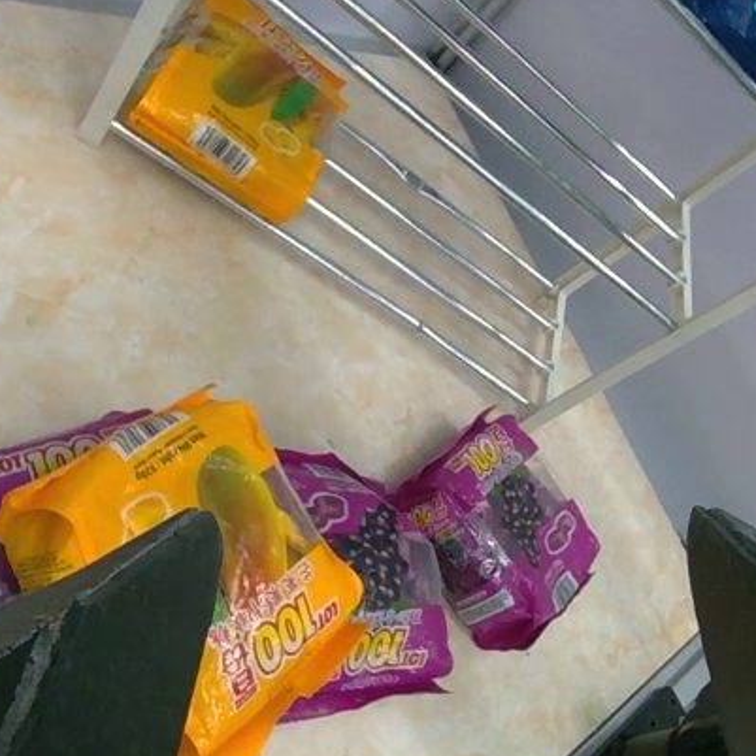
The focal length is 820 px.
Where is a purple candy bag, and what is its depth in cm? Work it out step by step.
Location: (508, 532)
Edge pixels: (443, 451), (555, 617)
Size in pixels = sqrt((555 - 443)^2 + (617 - 451)^2) = 200 px
Actual size: about 15.3 cm
Depth = focal length * actual size / size in pixels = 820 * 15.3 / 200 = 62.7 cm
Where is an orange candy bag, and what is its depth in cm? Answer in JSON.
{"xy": [187, 460], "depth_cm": 41.4}
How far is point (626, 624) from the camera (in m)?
0.764
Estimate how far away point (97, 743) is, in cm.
9.6
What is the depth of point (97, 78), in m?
0.627
